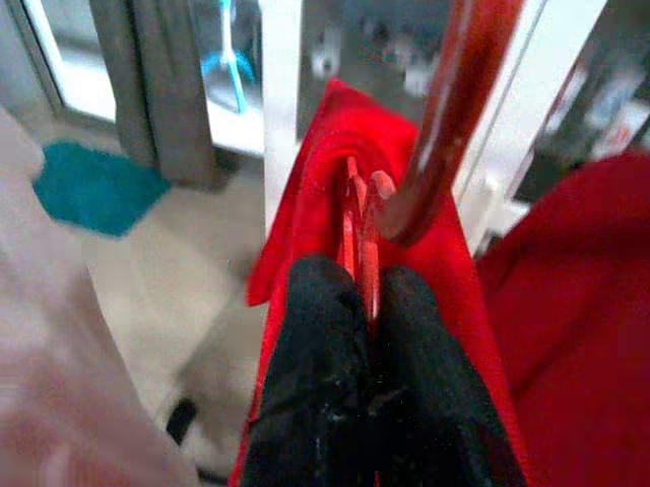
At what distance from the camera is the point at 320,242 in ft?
0.432

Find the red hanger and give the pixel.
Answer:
(358, 217)

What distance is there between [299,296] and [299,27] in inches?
22.55

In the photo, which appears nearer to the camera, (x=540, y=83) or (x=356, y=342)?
(x=356, y=342)

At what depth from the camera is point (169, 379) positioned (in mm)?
871

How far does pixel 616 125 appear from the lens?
1.765 ft

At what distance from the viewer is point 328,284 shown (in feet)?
0.245

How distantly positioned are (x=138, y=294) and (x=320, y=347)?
3.387 ft

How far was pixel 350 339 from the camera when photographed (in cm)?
6.4

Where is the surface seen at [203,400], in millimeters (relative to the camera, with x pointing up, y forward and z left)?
(-340, 859, 255)

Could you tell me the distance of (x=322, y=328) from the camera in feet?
0.212

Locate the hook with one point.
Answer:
[447, 112]

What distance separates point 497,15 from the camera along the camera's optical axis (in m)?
0.051

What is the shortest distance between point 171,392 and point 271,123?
59.7 centimetres

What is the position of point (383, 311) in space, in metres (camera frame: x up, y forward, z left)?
(-0.014, 0.076, -0.011)

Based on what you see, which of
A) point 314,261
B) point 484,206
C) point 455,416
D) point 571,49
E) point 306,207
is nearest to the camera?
point 455,416

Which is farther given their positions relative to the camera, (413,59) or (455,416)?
(413,59)

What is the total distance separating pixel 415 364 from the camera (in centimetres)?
6.4
